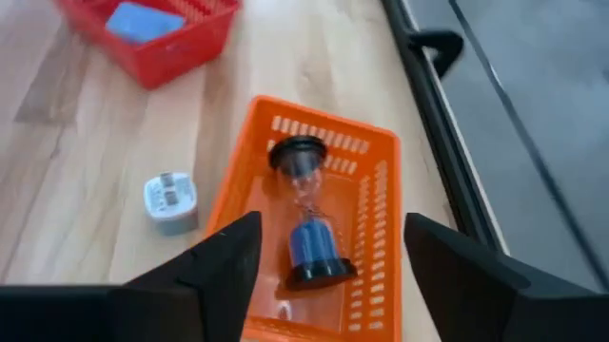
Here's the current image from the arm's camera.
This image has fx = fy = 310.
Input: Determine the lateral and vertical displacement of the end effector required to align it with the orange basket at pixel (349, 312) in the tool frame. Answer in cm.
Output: The gripper should go 2.0 centimetres to the right and 10.5 centimetres down.
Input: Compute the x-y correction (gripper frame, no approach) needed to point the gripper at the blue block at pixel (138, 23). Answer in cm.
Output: Aligning the claw with the blue block at pixel (138, 23) in the gripper's own frame takes 15.4 centimetres to the left and 8.4 centimetres up.
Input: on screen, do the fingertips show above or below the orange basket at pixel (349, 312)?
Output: In the photo, the fingertips are above the orange basket at pixel (349, 312).
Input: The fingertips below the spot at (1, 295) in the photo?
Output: No.
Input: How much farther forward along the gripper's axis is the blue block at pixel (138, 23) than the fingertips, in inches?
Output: I'd say 7.7 inches.
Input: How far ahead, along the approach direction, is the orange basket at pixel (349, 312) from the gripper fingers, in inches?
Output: Around 2.6 inches forward.
